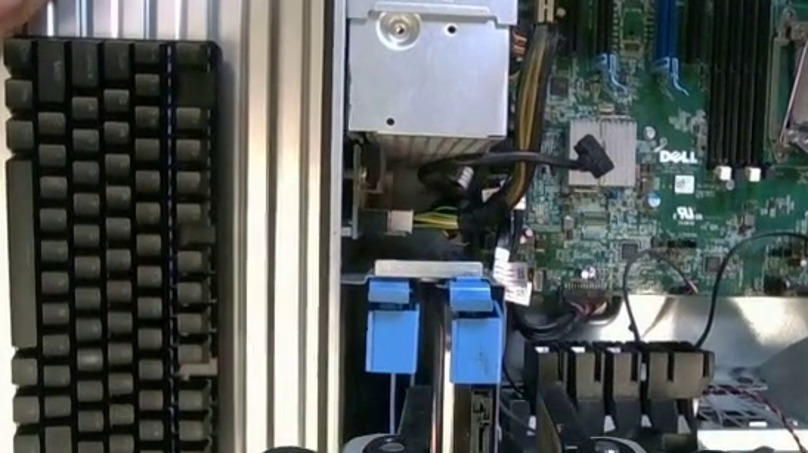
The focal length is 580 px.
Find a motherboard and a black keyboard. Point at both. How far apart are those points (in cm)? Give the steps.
Motherboard: at (736, 21), depth: about 38.1 cm
Black keyboard: at (110, 129), depth: about 34.5 cm
Offset in the image plane: about 40.1 cm
Depth offset = 38.1 - 34.5 = 3.6 cm
Total distance = sqrt(offset in the image plane^2 + depth offset^2) = sqrt(40.1^2 + 3.6^2) = 40.3 cm
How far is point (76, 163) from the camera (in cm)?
34.6
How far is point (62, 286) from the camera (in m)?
0.350
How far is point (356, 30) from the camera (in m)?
0.223
